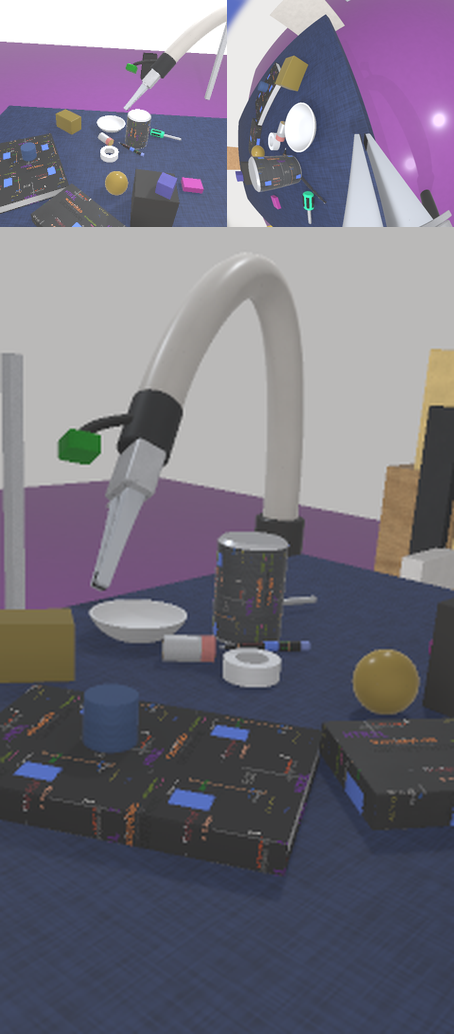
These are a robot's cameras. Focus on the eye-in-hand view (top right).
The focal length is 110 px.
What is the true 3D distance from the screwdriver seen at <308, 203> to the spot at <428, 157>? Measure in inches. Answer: I'd say 32.7 inches.
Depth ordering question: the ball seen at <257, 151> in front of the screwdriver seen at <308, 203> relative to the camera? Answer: No
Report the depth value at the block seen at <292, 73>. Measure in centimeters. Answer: That's 24.2 centimeters.
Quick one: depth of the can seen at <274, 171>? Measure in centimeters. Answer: Roughly 15.9 centimeters from the viewpoint.
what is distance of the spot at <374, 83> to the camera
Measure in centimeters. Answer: Somewhere near 90.3 centimeters.
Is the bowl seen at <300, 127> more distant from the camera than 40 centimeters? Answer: No
